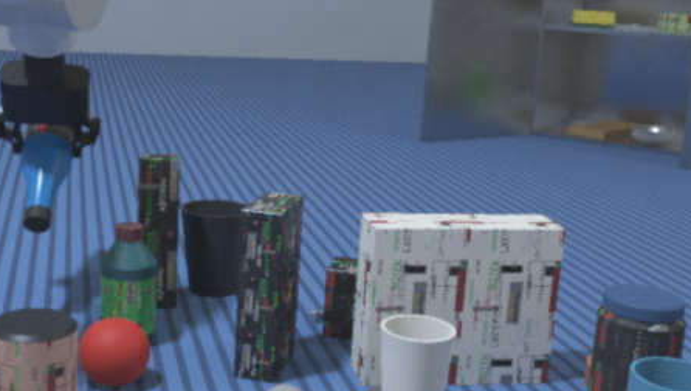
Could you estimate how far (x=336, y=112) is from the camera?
9.321 feet

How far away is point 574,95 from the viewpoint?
289.7 cm

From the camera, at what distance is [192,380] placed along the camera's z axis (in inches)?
39.01

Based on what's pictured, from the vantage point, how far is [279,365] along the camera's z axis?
3.345 feet

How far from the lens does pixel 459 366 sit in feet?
3.376

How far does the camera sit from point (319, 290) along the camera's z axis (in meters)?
1.293

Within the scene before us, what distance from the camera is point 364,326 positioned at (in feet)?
3.308

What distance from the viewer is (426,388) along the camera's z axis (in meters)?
0.860

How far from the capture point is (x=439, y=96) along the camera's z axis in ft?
7.971
